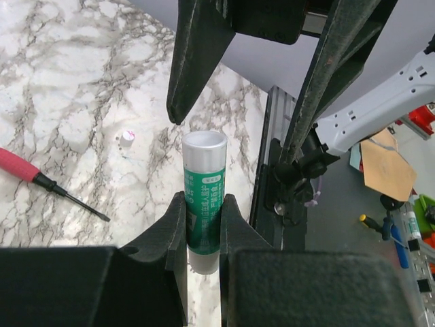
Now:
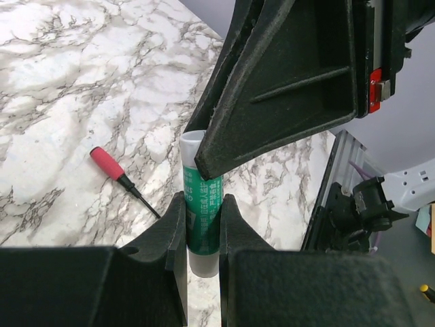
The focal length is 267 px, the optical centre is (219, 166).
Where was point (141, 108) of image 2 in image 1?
[47, 94]
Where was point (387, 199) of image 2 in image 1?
[322, 142]
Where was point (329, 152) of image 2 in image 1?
[263, 110]
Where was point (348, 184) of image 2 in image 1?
[285, 137]
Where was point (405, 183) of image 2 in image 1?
[336, 125]
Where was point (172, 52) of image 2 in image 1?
[74, 24]
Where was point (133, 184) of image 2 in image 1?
[54, 182]
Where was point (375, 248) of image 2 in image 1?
[318, 192]
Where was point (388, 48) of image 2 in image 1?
moved
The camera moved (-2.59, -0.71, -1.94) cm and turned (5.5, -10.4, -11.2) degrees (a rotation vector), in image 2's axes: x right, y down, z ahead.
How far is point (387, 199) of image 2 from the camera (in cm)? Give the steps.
Same point in image 1: (322, 142)
Lens distortion: small
With the camera's turn undone = (322, 142) rotated by (-5.5, 10.4, 11.2) degrees = (383, 194)
Disparity in y = 194 - 199 = -5 px, too small to triangulate
Estimated depth ≈ 44.4 cm
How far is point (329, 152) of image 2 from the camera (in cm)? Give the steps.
Same point in image 1: (263, 110)
Lens distortion: small
With the camera's turn undone = (263, 110) rotated by (-5.5, 10.4, 11.2) degrees = (322, 149)
Disparity in x = 322 - 329 = -7 px, too small to triangulate
Estimated depth ≈ 69.9 cm
